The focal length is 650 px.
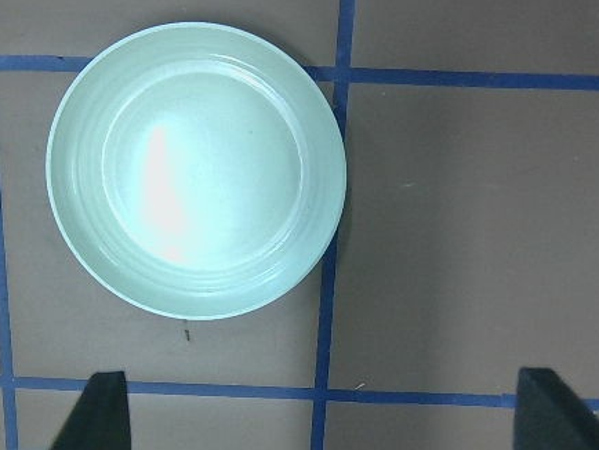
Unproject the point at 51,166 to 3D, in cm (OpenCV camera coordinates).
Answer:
(-16.3, -3.9, 42.0)

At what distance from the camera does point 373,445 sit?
50.7cm

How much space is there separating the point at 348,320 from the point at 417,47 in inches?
7.85

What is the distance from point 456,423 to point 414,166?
20.5 cm

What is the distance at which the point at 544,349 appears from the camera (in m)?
0.489

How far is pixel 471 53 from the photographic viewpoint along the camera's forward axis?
434 millimetres

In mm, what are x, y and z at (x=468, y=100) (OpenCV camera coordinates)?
(114, -85, 442)

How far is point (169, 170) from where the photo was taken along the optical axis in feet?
1.454

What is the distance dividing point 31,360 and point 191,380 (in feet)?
0.403

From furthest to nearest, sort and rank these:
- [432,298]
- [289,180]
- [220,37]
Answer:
[432,298] → [289,180] → [220,37]

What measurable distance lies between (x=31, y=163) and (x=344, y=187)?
219mm

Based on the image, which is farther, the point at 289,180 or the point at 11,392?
the point at 11,392

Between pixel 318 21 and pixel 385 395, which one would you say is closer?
pixel 318 21

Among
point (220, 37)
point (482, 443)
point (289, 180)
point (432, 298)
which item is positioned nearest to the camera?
point (220, 37)

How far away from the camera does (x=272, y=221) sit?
452mm

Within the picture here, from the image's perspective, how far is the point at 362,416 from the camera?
50.1 centimetres

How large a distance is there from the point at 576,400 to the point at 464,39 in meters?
0.347

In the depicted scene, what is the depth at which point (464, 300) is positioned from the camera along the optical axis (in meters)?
0.478

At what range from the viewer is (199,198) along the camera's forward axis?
0.449 m

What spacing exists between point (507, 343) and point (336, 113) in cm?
21.4

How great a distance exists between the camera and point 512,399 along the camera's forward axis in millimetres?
499

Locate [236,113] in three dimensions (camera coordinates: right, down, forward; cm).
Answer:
(-4.2, -7.5, 43.5)

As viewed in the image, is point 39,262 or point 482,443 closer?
point 39,262
